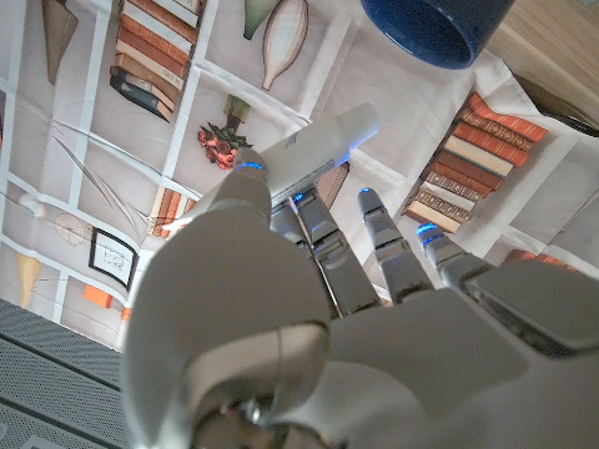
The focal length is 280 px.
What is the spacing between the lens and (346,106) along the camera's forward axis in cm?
46.1

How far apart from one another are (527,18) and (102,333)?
2.977 feet

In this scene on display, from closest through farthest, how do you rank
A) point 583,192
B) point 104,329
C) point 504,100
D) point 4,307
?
1. point 504,100
2. point 583,192
3. point 104,329
4. point 4,307

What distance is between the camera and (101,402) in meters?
1.103

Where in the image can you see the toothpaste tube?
(320, 147)

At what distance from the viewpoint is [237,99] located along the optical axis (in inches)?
18.58

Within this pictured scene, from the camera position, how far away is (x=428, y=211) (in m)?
0.497

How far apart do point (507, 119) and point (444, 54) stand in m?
0.313

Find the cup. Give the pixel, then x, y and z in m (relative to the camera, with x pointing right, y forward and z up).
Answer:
(437,25), at (0.099, 0.207, 0.131)

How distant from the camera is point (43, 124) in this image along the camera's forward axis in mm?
514

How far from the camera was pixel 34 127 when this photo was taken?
0.519 m

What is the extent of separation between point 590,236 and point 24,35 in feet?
3.328

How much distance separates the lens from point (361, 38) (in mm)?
439

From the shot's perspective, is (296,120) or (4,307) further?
(4,307)

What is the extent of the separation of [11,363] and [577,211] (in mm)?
1814

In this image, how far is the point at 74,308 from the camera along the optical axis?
638 millimetres

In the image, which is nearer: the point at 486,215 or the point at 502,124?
the point at 502,124

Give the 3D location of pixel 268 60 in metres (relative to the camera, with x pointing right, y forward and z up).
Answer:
(-0.049, 0.449, 0.237)

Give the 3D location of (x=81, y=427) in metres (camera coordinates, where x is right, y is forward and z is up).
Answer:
(-0.842, 1.021, -0.721)
